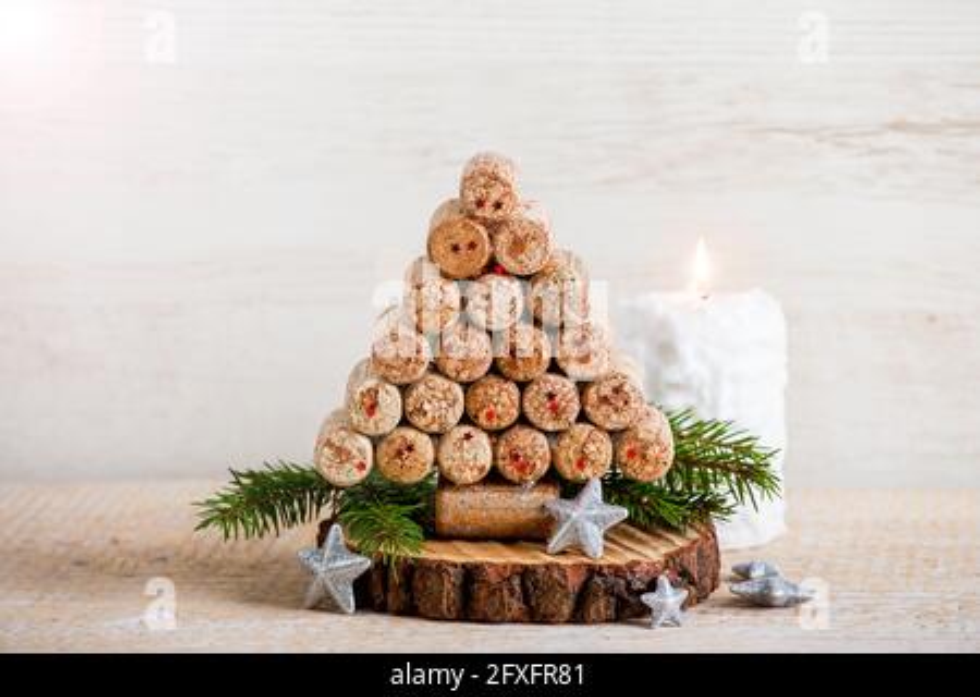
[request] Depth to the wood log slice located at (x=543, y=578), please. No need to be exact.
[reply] 101 centimetres.
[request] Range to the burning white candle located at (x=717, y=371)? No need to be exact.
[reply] 116 centimetres.
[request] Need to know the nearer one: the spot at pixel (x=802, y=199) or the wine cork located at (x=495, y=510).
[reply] The wine cork located at (x=495, y=510).
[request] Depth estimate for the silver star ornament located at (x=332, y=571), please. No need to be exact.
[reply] 103 centimetres.
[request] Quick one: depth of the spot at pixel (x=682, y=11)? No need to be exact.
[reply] 133 centimetres.
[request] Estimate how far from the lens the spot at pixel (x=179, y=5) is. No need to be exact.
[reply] 134 centimetres.
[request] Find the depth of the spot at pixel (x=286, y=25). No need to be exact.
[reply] 133 centimetres.
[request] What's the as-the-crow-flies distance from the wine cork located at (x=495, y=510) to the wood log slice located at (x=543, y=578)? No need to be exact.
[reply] 4 centimetres.
